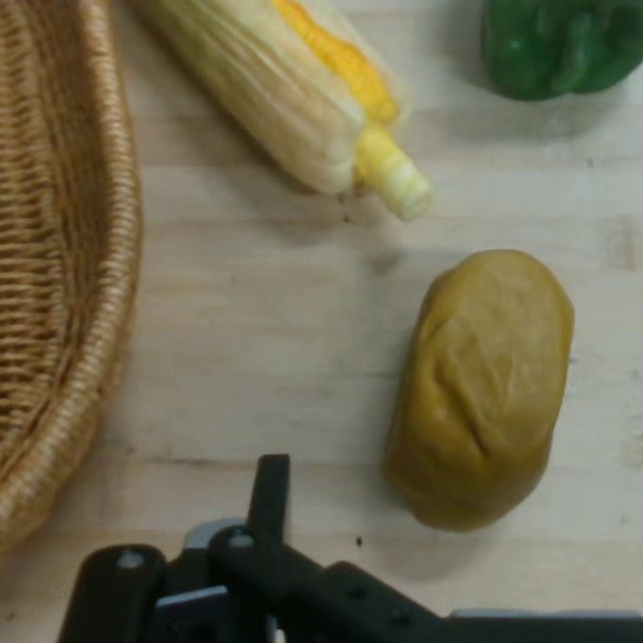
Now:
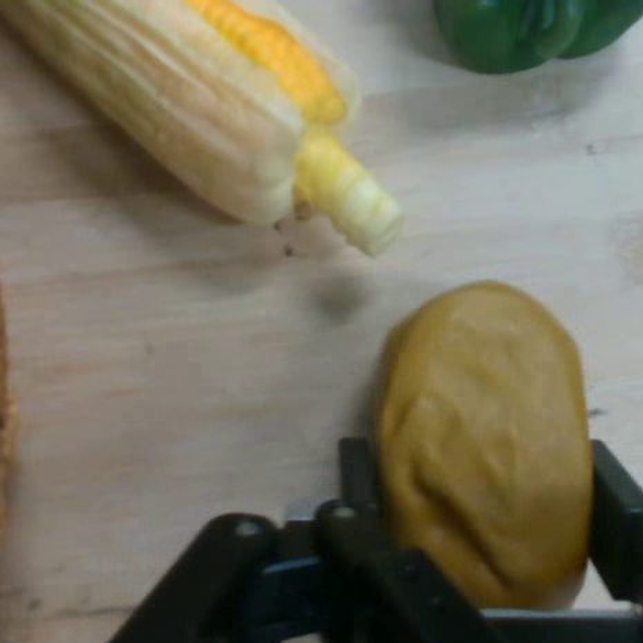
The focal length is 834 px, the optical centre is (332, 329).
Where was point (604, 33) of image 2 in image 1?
[609, 75]
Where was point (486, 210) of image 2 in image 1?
[502, 203]
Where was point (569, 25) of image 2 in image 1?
[577, 65]
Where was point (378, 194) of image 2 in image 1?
[414, 174]
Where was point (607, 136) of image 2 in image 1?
[606, 155]
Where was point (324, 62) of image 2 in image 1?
[385, 76]
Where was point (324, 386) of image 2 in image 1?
[360, 320]
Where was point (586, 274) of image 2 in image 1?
[575, 258]
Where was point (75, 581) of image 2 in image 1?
[162, 438]
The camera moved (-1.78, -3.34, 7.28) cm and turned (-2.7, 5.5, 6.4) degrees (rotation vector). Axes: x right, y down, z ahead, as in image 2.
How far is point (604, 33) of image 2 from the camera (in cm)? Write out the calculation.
Match in image 1: (609, 75)
Lens distortion: small
Corrected for the turn = (609, 75) rotated by (2.7, -5.5, -6.4) degrees = (495, 14)
Disparity in x = 495 - 604 = -109 px
Pixels from centre = 495 - 332 = 163 px
Depth = (focal length · move right - pixels from centre · move ahead) / disparity = (834 · (-1.78) - 163 · 7.28) / (-109) = (-1484.52 - 1186.64) / (-109) = -2671.16 / (-109) = 24.5 cm
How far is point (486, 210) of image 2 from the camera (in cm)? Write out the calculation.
Match in image 1: (502, 203)
Lens distortion: small
Corrected for the turn = (502, 203) rotated by (2.7, -5.5, -6.4) degrees = (404, 151)
Disparity in x = 404 - 486 = -82 px
Pixels from centre = 404 - 332 = 72 px
Depth = (focal length · move right - pixels from centre · move ahead) / disparity = (834 · (-1.78) - 72 · 7.28) / (-82) = (-1484.52 - 524.16) / (-82) = -2008.68 / (-82) = 24.5 cm
